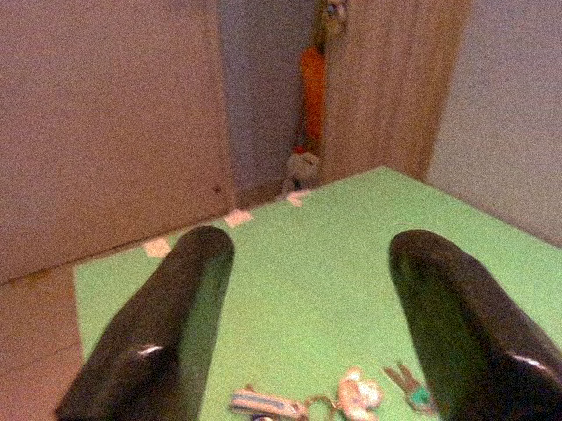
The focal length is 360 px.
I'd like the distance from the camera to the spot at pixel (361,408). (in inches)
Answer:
12.0 inches
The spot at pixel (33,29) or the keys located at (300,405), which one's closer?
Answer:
The keys located at (300,405)
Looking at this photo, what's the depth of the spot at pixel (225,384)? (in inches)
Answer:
13.3 inches
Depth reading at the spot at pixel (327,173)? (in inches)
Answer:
43.2 inches
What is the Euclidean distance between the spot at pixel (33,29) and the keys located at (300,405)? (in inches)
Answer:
38.4 inches
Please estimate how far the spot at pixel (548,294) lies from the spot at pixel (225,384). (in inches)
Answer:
15.3 inches
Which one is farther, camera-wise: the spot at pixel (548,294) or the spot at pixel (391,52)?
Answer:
The spot at pixel (391,52)
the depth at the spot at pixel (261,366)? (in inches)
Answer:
13.8 inches
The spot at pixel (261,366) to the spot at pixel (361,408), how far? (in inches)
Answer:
4.0 inches
